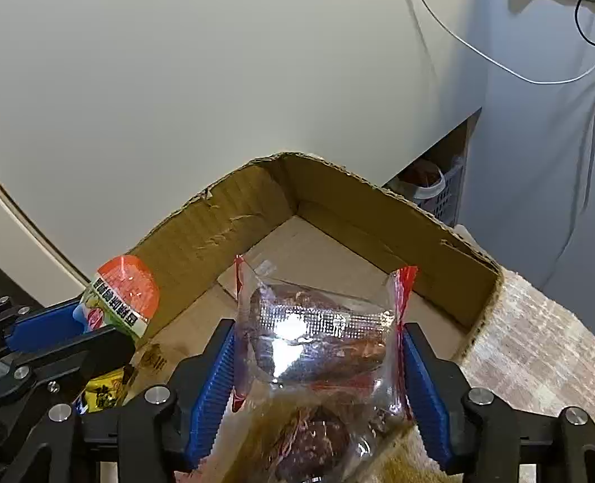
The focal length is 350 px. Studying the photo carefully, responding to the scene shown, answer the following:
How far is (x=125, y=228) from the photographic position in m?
0.252

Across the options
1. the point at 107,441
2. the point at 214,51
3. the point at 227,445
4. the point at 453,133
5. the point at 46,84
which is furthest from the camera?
the point at 453,133

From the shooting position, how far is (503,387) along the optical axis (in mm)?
150

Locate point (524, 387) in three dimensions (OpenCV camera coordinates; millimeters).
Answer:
(122, 80, 146)

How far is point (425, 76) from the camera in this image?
0.384m

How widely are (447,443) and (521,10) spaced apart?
55.8 centimetres

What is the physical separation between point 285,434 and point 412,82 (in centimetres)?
39.9

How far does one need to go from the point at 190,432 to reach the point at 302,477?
75mm

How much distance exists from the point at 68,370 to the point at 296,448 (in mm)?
94

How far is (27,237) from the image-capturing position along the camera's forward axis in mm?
192

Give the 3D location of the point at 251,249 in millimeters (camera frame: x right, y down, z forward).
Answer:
(-33, 6, 247)

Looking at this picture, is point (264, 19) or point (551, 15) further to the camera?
point (551, 15)

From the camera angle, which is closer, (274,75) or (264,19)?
(264,19)

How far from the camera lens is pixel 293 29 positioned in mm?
248

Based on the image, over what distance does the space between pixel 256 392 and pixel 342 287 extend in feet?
0.408

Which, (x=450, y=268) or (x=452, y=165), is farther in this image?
(x=452, y=165)

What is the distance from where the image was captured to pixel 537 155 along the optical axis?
48.2 cm

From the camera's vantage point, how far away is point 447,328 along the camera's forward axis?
17.9 centimetres

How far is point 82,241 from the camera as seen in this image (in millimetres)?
231

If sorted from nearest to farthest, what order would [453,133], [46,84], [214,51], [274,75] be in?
[46,84]
[214,51]
[274,75]
[453,133]

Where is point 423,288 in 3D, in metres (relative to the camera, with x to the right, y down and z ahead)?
(0.073, 0.028, 0.192)

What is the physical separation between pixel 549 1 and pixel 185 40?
0.476m

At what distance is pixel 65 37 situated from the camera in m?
0.149
